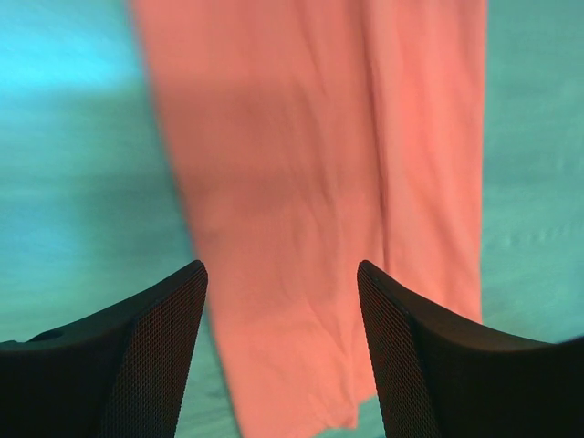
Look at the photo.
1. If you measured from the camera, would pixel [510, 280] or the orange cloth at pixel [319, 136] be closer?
orange cloth at pixel [319, 136]
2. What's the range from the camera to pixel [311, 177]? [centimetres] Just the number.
23.5
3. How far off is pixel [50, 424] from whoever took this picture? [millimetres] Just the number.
59
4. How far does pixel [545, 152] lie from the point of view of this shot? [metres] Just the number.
0.327
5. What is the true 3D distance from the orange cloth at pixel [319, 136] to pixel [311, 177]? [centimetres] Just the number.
2.7
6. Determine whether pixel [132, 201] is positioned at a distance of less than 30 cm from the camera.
yes
